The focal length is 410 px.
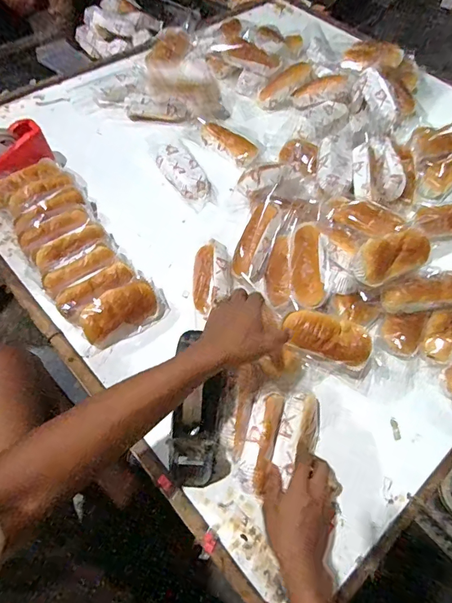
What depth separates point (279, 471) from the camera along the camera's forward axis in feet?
1.82

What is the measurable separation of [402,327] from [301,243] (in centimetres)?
22.4

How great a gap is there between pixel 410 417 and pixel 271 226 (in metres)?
0.40

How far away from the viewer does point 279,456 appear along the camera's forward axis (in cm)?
57.6

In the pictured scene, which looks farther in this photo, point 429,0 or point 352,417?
point 429,0

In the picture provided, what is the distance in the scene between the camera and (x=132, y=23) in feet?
3.94

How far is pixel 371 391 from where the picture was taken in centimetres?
67.4

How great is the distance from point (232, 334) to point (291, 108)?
75.2cm

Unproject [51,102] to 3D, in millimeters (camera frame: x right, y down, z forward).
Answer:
(-440, -503, 1023)

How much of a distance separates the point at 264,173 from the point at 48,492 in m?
0.63

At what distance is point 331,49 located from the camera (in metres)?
1.11

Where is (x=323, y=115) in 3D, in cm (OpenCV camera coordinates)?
(22.9, -43.7, 95.4)

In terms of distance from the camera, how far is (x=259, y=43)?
3.265ft

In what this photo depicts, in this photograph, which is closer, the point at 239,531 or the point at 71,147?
the point at 239,531

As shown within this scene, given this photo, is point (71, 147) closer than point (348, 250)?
No

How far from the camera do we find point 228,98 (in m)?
1.03

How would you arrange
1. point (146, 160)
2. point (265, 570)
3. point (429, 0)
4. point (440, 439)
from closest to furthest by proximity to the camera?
point (265, 570)
point (440, 439)
point (146, 160)
point (429, 0)

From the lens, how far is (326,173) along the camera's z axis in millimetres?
773

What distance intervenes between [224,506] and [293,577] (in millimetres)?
163

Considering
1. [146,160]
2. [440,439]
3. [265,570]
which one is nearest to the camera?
[265,570]

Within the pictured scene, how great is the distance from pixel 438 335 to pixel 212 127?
64.1cm

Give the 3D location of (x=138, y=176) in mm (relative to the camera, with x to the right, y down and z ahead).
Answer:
(-193, -276, 894)

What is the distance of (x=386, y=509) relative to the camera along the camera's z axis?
1.949 ft
